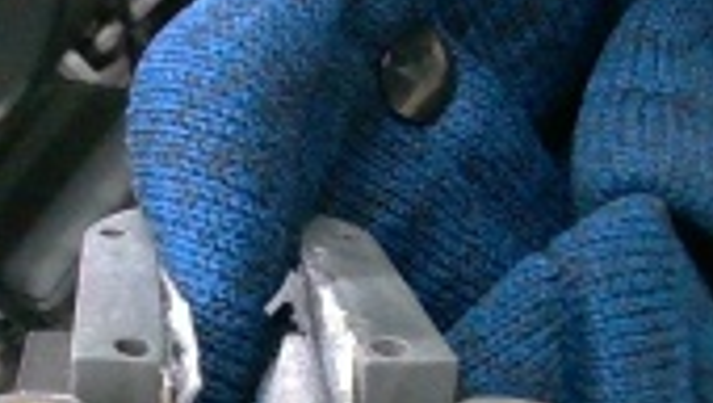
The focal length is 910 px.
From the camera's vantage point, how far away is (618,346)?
0.10 meters

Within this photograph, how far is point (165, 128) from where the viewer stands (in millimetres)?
85

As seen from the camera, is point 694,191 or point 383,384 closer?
point 383,384

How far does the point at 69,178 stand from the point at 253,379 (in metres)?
1.33

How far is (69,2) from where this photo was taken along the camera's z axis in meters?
1.25

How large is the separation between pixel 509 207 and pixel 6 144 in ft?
4.60

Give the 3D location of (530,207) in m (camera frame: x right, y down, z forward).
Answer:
(0.019, 0.001, 0.109)

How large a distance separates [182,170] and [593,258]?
43 mm

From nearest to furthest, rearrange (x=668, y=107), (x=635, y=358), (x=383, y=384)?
1. (x=383, y=384)
2. (x=635, y=358)
3. (x=668, y=107)

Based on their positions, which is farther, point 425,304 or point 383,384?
point 425,304

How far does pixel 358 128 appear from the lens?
0.332 feet

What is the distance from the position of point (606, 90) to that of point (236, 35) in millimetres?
52

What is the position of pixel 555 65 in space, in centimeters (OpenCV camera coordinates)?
(2.2, -1.6, 11.5)

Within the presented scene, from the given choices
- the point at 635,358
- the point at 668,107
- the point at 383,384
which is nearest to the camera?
the point at 383,384

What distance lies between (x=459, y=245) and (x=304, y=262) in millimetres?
22

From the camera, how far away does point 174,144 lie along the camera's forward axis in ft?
0.28

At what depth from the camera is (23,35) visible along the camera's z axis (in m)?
1.17

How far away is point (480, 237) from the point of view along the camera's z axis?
0.11m

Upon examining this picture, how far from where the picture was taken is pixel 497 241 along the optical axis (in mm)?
107

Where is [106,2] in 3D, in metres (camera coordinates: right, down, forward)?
(-0.373, -0.301, 1.335)

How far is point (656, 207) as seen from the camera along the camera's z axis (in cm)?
10.2

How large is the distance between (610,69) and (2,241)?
4.195 feet
